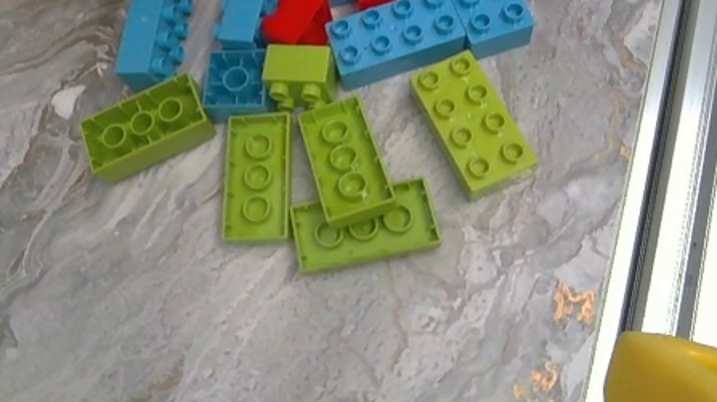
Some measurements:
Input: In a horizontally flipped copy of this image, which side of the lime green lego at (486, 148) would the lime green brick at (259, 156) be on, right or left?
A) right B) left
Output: A
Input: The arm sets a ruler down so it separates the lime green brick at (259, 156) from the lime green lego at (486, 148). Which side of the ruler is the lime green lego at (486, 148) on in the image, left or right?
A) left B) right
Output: B
